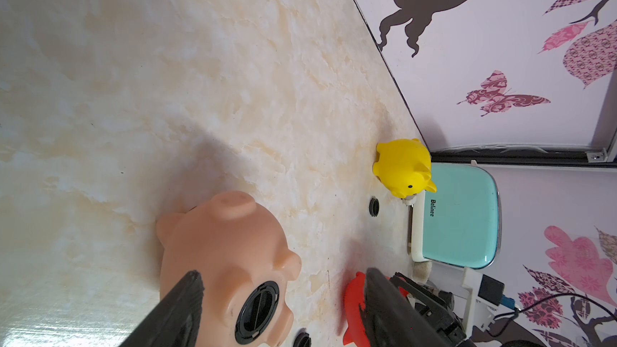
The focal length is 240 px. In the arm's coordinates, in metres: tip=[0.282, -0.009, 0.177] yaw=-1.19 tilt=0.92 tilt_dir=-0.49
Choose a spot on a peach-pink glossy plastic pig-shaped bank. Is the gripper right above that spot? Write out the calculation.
Peach-pink glossy plastic pig-shaped bank: pixel (226, 239)
Spot straight below the gripper: (147, 220)
Offset right in the picture: about 0.025 m
Offset up in the picture: about -0.003 m
Picture right, in the arm's axes = (cos(yaw), sin(yaw)) = (cos(-1.19), sin(-1.19)) = (0.372, -0.928)
Picture up, in the arm's axes = (-sin(yaw), cos(yaw)) = (0.928, 0.372)
Move = offset right * picture right + offset up * picture up = 0.025 * (0.372, -0.928) + (-0.003) * (0.928, 0.372) = (0.007, -0.024) m
Target = tip + move = (0.282, -0.009) + (0.007, -0.024) = (0.289, -0.033) m
Distance to move = sqrt(0.007^2 + (-0.024)^2) = 0.025 m
Lined up (within 0.02 m)? 0.025 >= 0.02, so no
